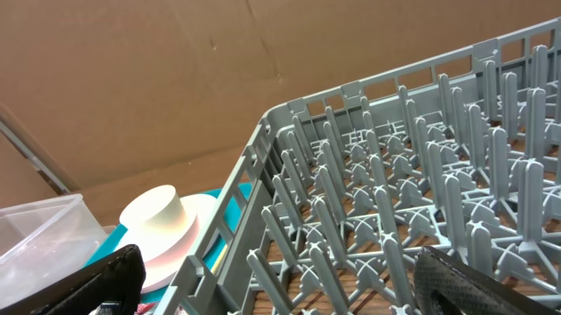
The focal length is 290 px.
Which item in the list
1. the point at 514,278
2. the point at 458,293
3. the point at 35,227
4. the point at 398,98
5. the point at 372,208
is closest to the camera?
the point at 458,293

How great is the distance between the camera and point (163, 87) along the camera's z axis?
655 millimetres

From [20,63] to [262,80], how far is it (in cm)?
61.7

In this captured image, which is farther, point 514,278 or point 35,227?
point 35,227

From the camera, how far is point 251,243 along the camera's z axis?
1.058ft

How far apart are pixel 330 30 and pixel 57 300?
21.81 inches

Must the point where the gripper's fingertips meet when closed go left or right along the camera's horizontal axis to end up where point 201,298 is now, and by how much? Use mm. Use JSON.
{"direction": "left", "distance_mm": 63}

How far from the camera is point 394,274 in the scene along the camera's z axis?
205mm

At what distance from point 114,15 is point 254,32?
30.0 centimetres

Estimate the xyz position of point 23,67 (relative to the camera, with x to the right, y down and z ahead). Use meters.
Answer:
(-0.636, -0.222, 0.703)

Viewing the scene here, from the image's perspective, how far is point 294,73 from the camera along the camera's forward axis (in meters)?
0.581

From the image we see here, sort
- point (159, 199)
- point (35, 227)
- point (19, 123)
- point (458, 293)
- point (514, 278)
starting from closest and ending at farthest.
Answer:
point (458, 293)
point (514, 278)
point (159, 199)
point (35, 227)
point (19, 123)

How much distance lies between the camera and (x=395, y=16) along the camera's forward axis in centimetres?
49.2

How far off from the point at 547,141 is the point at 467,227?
0.537 feet

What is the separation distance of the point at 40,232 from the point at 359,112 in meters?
0.525

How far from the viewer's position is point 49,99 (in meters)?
0.743

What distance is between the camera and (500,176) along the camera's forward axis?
26.2 centimetres

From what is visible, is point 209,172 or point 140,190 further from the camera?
point 140,190

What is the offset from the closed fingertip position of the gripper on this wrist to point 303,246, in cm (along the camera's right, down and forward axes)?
(3.0, 6.9, 23.5)

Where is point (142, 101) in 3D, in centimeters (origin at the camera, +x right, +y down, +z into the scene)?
(-32.9, -13.5, 68.8)

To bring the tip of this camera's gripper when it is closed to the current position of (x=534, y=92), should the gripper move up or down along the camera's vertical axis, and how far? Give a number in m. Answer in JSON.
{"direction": "up", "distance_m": 0.095}

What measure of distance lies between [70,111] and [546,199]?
0.947m

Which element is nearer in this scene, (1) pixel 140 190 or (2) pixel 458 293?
(2) pixel 458 293

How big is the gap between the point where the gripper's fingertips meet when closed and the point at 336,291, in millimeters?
161

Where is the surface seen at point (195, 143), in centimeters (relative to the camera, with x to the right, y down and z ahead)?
(-20.9, -3.4, 72.6)

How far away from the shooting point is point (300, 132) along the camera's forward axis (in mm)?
493

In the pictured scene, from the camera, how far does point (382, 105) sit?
1.486ft
